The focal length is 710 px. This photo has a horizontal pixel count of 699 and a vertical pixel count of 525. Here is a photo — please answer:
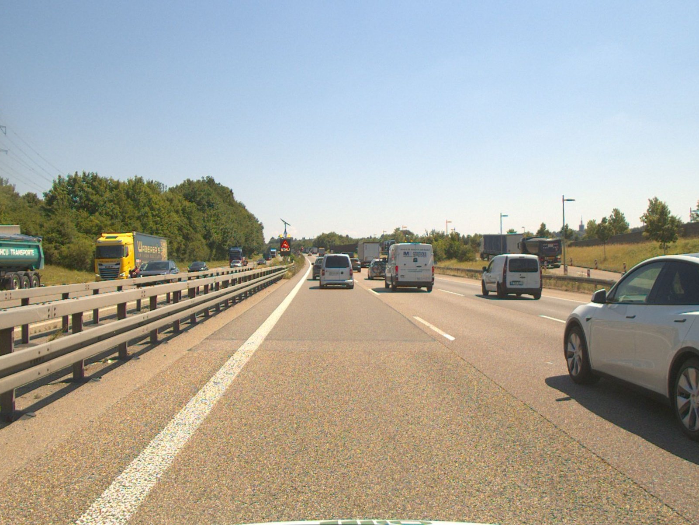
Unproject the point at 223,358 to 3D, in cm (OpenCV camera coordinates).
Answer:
(-197, 143, 1101)

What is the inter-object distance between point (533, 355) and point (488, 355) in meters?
0.84

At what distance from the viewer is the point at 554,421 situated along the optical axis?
6.93 m

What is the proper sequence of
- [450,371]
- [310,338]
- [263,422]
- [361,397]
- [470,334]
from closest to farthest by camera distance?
[263,422] < [361,397] < [450,371] < [310,338] < [470,334]

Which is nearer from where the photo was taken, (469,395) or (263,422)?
(263,422)

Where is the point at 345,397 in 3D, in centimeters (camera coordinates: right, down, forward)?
(-4, 145, 798)

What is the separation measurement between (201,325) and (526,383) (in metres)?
9.46

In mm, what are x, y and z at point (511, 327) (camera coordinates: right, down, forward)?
(3751, 1438, 16399)

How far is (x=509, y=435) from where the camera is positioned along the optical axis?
6280 millimetres

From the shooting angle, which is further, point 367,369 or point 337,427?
point 367,369

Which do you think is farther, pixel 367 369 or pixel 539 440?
pixel 367 369

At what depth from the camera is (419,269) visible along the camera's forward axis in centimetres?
3341

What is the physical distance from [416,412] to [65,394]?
3984mm

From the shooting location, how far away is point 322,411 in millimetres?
7183

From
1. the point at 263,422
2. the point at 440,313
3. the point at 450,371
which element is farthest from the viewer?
the point at 440,313

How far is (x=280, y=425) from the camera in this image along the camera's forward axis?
655 centimetres

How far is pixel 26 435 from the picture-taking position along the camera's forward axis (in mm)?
6185

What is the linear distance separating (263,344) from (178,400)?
5071mm

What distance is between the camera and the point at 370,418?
22.9 feet

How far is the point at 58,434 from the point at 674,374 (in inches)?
224

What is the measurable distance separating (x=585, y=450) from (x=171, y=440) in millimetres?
3457

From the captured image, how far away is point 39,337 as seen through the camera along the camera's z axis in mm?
14354

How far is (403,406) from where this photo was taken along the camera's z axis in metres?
7.54
